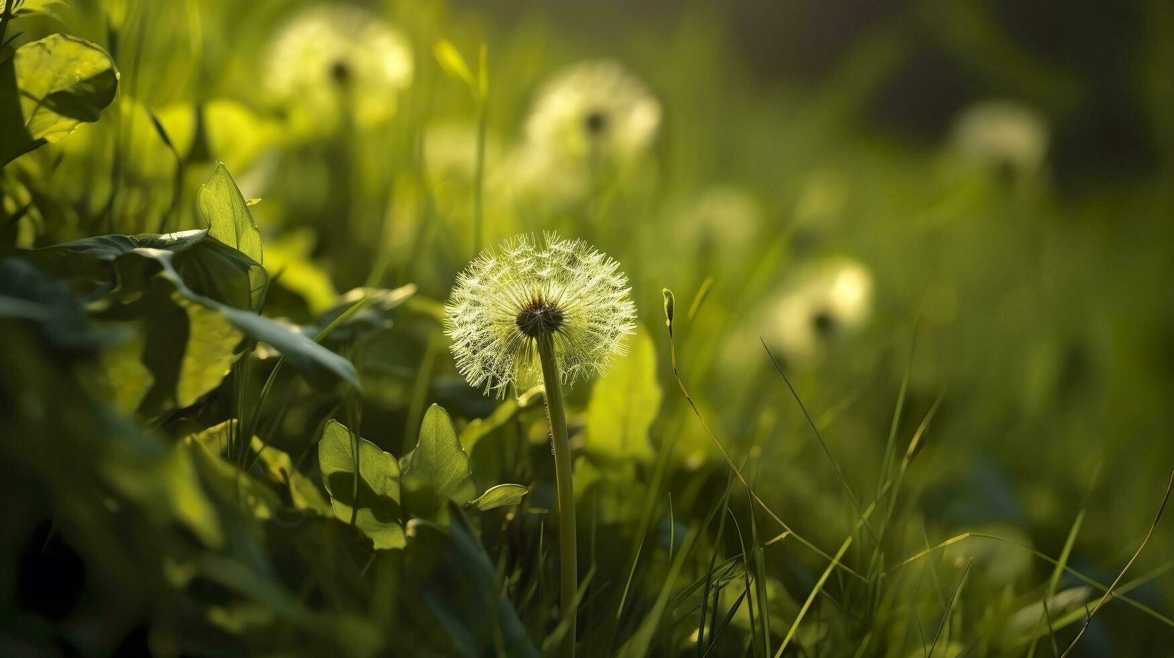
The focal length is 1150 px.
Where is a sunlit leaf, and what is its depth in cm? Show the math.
Pixel: (368, 487)
Endpoints: (327, 423), (397, 548)
Size in pixels = √((397 − 327)² + (548 − 423)²) = 143 px
Real size ≈ 3.2 cm
Depth = focal length × real size / size in pixels = 1150 × 3.2 / 143 = 25.7 cm
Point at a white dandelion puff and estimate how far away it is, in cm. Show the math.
Pixel: (537, 311)
Endpoints: (448, 335), (628, 288)
Size in pixels = √((628 − 448)² + (335 − 288)²) = 186 px
Real size ≈ 4.5 cm
Depth = focal length × real size / size in pixels = 1150 × 4.5 / 186 = 27.8 cm
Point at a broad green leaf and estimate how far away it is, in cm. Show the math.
Pixel: (205, 289)
Endpoints: (39, 249), (356, 371)
Size in pixels = √((356 − 39)² + (371 − 249)²) = 340 px
Real size ≈ 7.3 cm
Depth = focal length × real size / size in pixels = 1150 × 7.3 / 340 = 24.7 cm
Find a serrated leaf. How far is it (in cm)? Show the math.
Pixel: (626, 404)
Endpoints: (612, 458), (644, 329)
Size in pixels = √((644 − 612)² + (458 − 329)²) = 133 px
Real size ≈ 3.8 cm
Depth = focal length × real size / size in pixels = 1150 × 3.8 / 133 = 32.9 cm
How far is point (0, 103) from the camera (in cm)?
26.2
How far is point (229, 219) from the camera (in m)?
0.266
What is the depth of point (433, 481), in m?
0.261
